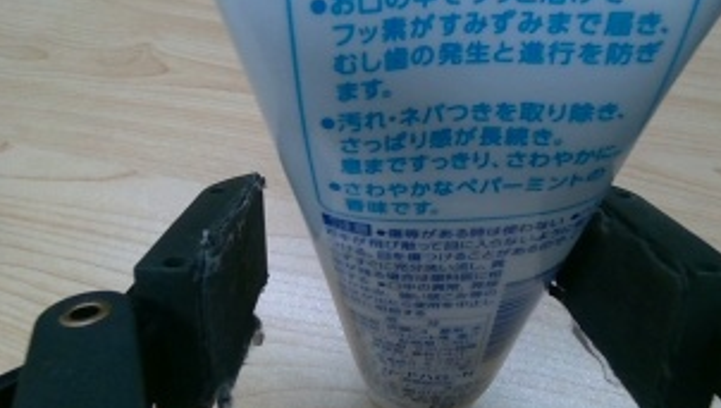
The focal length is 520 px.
- need distance the white plastic toothpaste tube at (452, 149) to point (153, 1)
- 289 mm
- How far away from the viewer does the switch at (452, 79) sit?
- No switch in this image
- From where this photo was taken, how far away is point (46, 153)?
- 226 mm
- how far away is point (65, 340) from point (638, 249)
- 79 mm
